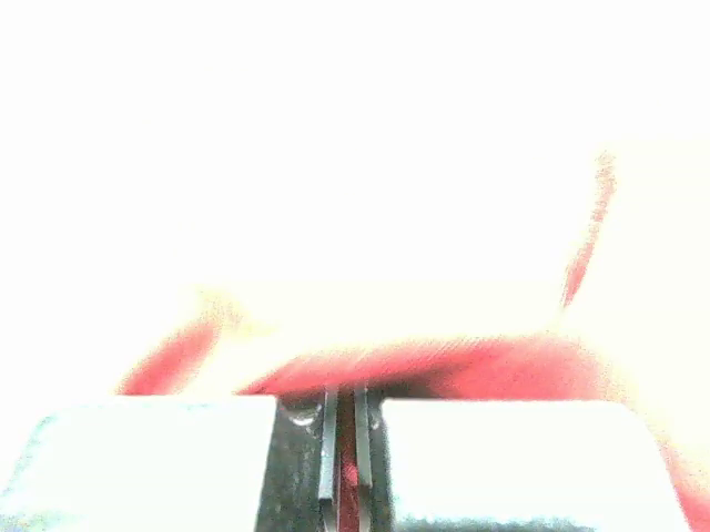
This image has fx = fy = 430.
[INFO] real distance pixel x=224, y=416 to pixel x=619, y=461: 3 cm.
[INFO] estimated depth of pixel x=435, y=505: 3 cm.
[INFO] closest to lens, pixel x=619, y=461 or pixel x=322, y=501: Pixel x=619, y=461.
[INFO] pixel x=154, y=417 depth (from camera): 3 cm.
